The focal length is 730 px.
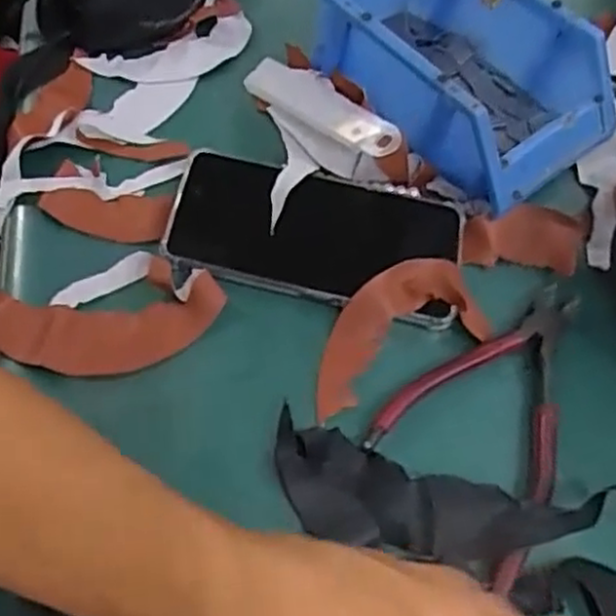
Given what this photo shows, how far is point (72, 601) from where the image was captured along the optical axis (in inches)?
9.60

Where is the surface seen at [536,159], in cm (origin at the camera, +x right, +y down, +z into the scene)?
(13.3, -8.8, 43.8)

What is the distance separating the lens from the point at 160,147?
44.2 cm

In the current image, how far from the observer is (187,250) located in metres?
0.402

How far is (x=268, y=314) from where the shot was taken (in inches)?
15.64

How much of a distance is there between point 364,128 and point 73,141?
17.8 cm

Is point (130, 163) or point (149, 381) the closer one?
point (149, 381)

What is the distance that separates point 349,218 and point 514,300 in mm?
105

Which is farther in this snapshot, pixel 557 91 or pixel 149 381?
pixel 557 91

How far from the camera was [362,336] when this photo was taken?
0.400 metres

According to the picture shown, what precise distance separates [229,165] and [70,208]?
0.320 ft

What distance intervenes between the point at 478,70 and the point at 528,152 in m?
0.101

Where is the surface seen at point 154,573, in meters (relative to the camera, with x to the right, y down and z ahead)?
(-0.047, 0.081, 0.228)

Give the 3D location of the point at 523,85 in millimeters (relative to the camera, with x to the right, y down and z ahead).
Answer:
(145, -152, 499)

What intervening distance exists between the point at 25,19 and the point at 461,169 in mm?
319

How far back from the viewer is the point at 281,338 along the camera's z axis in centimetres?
39.1

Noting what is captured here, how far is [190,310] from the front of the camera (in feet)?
1.289

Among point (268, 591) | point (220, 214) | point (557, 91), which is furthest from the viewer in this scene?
point (557, 91)

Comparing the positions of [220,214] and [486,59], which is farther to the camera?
[486,59]

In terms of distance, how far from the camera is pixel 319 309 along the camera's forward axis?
1.323 feet

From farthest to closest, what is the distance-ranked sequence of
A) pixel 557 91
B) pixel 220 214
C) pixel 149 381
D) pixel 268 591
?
pixel 557 91 > pixel 220 214 > pixel 149 381 > pixel 268 591

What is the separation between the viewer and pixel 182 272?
0.400 meters

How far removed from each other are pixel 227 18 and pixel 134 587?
1.320ft
